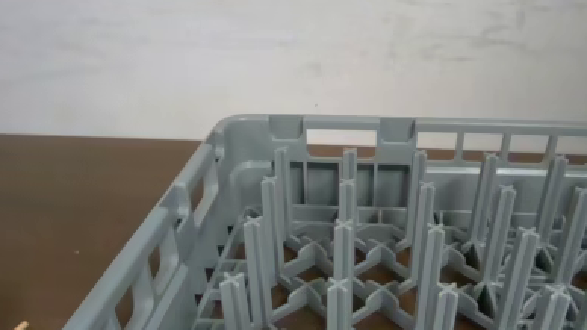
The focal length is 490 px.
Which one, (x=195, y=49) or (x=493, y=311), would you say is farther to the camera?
(x=195, y=49)

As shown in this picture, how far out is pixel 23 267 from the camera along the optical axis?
0.425 m

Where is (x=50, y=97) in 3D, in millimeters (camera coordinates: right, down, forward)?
(-311, -85, 671)

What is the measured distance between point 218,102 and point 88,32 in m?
0.172

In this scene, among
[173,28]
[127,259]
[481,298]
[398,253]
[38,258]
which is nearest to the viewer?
[127,259]

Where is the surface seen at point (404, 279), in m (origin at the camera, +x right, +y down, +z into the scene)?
(0.086, 0.088, 0.365)

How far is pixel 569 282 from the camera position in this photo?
1.108 ft

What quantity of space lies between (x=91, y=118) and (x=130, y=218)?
24.4cm

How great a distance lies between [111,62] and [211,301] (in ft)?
1.326

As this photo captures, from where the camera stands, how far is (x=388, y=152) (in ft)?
1.397

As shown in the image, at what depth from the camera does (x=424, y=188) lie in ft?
1.077

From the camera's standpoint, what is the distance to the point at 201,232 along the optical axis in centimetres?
35.2

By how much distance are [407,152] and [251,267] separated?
0.612ft

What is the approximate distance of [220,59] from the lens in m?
0.614

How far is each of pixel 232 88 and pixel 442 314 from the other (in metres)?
0.447

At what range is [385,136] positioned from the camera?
0.422 meters

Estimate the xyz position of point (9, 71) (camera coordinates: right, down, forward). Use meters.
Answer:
(-0.357, -0.116, 0.665)

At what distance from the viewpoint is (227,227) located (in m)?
0.411

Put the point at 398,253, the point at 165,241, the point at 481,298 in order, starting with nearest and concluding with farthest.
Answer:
the point at 165,241
the point at 481,298
the point at 398,253

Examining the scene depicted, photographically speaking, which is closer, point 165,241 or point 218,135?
point 165,241

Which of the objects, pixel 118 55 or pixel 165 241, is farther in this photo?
pixel 118 55

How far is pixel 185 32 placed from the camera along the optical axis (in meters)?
0.607

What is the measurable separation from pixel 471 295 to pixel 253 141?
22.3 cm
